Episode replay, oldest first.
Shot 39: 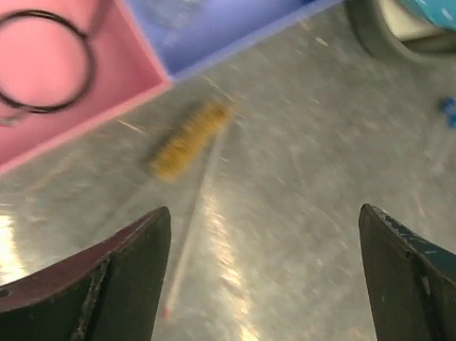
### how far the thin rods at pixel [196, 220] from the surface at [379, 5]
26.9 centimetres

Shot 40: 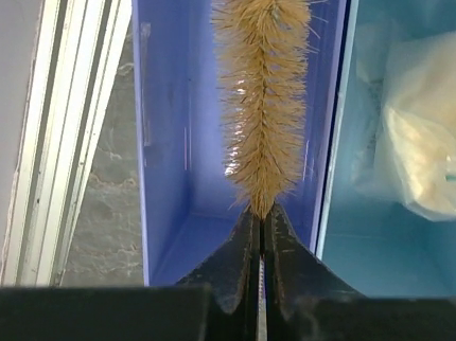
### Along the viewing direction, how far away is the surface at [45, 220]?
29.2 centimetres

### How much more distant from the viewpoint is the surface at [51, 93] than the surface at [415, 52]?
10.6 centimetres

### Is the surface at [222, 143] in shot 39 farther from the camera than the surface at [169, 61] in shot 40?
yes

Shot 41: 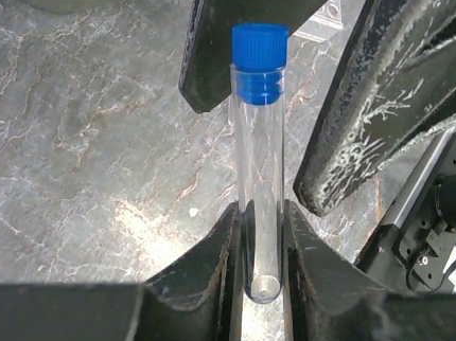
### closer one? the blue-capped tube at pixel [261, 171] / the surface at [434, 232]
the blue-capped tube at pixel [261, 171]

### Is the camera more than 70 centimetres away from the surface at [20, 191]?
no

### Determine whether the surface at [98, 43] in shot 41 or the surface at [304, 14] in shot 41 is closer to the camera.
the surface at [304, 14] in shot 41

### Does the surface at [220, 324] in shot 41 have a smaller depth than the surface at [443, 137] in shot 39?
yes

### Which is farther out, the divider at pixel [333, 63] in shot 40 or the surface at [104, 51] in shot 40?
the surface at [104, 51] in shot 40

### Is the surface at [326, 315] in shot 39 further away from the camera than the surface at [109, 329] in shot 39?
yes

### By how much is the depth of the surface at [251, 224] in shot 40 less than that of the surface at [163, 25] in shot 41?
23.5 centimetres

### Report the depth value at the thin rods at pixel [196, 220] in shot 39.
38.5 centimetres

